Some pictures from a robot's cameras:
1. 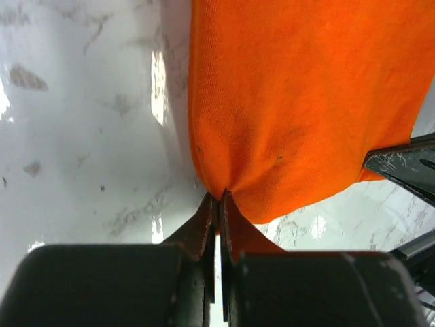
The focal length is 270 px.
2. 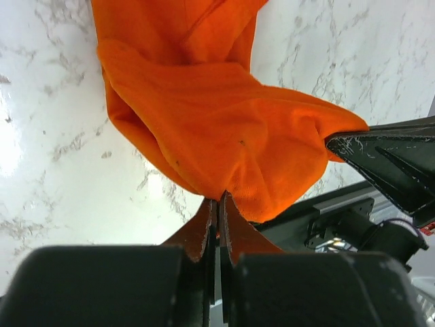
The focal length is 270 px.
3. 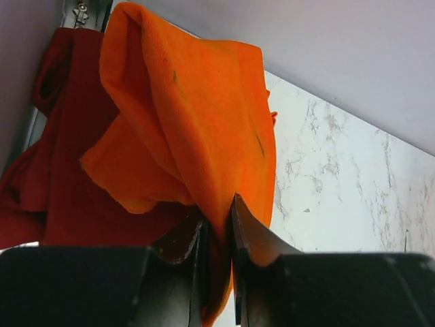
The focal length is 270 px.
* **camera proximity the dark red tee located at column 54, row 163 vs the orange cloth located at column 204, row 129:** the orange cloth
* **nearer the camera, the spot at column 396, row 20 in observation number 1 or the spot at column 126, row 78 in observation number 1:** the spot at column 126, row 78 in observation number 1
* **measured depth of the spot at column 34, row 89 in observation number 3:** 0.214 meters
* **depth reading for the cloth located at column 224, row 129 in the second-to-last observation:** 0.179 meters
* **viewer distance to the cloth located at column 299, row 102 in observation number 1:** 0.143 meters
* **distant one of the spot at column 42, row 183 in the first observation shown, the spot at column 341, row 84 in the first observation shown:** the spot at column 341, row 84 in the first observation shown
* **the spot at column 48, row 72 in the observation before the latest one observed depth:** 0.229 meters
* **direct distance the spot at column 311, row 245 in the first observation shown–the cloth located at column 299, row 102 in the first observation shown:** 0.147 meters
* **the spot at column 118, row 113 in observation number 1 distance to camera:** 0.108 meters
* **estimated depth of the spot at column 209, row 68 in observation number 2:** 0.272 meters
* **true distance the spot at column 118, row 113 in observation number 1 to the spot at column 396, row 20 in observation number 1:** 0.160 meters
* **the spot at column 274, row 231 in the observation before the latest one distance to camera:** 0.466 meters
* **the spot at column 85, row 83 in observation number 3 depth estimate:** 0.223 meters
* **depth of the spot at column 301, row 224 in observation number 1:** 0.215 meters
